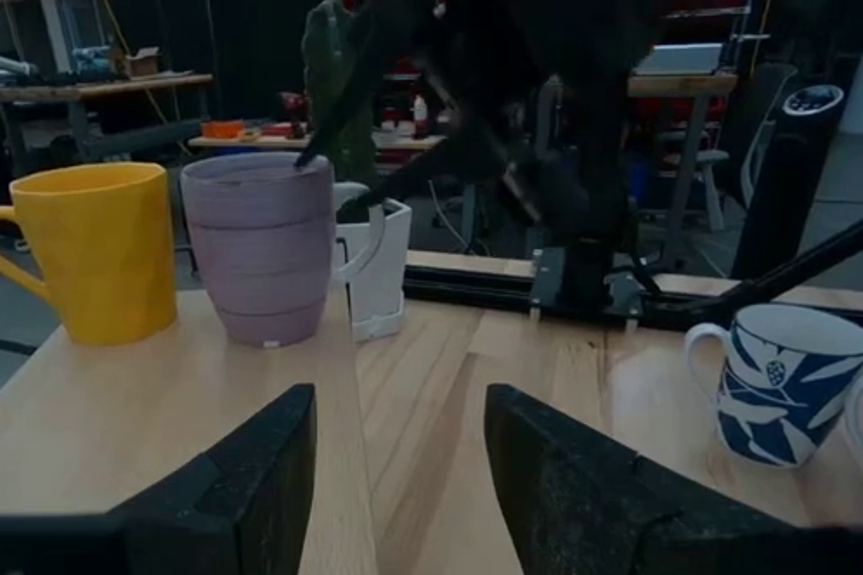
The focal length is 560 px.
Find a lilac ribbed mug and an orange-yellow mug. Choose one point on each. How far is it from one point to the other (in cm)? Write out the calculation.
Lilac ribbed mug: pixel (260, 208), depth ≈ 28.8 cm
Orange-yellow mug: pixel (87, 210), depth ≈ 30.2 cm
Difference across the image ≈ 9.6 cm
Depth difference = 30.2 - 28.8 = 1.4 cm
Distance = √(difference across the image² + depth difference²) = √(9.6² + 1.4²) = 9.7 cm
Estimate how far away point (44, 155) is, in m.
3.45
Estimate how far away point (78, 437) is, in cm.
26.5
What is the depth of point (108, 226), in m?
0.31
